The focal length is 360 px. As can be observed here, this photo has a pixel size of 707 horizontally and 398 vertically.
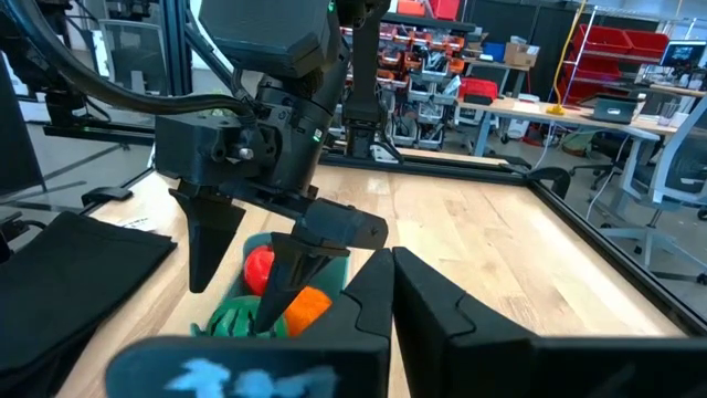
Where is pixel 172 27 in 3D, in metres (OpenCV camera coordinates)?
(-0.335, -0.318, 0.651)

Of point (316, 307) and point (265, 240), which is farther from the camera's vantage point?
point (265, 240)

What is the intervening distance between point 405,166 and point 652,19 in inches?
195.59

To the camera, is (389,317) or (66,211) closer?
(389,317)

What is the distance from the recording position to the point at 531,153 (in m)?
3.537

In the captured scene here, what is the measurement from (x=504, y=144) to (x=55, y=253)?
3.860 m

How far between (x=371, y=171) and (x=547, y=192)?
13.98 inches

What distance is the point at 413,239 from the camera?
1.700 ft

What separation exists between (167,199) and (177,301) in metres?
0.237

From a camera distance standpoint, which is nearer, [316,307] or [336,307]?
[336,307]

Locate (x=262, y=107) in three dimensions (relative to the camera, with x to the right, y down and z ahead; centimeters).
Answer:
(-5.6, -5.6, 21.7)

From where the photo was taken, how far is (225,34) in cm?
17.6

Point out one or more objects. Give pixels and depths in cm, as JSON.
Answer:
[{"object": "orange ball", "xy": [307, 306], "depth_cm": 31.8}]

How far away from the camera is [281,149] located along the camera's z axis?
228mm

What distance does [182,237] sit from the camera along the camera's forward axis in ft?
1.486

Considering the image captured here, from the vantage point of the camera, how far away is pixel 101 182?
2.320m

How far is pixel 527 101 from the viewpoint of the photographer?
8.866 feet

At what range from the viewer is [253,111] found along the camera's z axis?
0.697ft
